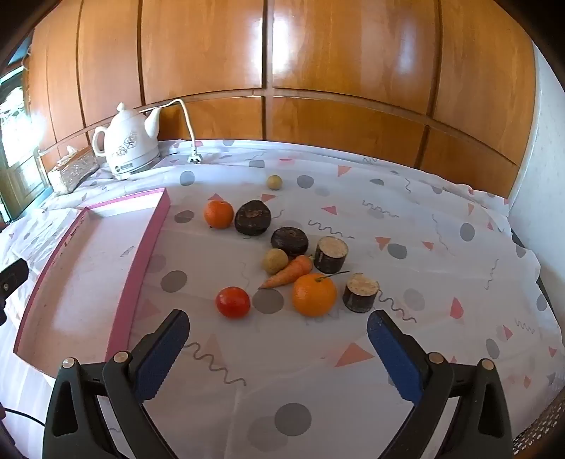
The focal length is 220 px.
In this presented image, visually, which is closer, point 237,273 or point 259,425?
point 259,425

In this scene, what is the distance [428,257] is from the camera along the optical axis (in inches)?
10.10

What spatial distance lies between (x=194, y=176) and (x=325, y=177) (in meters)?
0.245

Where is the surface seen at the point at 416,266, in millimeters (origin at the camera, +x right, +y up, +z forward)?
(184, -26, 245)

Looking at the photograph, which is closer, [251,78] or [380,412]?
[380,412]

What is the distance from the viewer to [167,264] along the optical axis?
231mm

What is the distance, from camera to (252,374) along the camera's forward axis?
0.151m

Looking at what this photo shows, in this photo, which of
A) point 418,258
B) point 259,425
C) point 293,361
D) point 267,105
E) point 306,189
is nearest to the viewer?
point 259,425

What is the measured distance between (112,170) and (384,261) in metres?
0.641

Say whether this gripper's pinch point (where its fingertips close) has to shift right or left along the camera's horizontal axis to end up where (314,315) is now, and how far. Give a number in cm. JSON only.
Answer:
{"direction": "right", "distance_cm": 3.2}

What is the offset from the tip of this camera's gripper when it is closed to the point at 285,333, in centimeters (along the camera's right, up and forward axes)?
(0.5, -4.0, 5.2)

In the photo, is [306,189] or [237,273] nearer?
[237,273]

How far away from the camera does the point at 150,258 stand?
237 mm

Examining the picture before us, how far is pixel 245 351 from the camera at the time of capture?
0.545ft

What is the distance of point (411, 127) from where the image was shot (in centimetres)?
38.1

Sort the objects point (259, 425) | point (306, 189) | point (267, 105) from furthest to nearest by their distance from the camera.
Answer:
point (267, 105) → point (306, 189) → point (259, 425)

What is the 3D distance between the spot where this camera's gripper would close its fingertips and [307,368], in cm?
7.2

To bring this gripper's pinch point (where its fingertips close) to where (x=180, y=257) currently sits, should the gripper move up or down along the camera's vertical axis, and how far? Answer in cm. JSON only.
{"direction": "up", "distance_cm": 2.3}

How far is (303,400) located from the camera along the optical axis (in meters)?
0.135

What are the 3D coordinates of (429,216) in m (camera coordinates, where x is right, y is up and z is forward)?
(0.258, 0.051, 0.302)

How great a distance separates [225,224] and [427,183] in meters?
0.475

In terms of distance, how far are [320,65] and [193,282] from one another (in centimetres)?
48.0

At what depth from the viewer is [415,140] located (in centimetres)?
39.7

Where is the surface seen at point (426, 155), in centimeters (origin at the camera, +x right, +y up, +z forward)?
(36.7, 22.5, 41.1)

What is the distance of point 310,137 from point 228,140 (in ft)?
0.663

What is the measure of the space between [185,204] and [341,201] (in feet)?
0.848

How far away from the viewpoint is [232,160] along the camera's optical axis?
45.3 centimetres
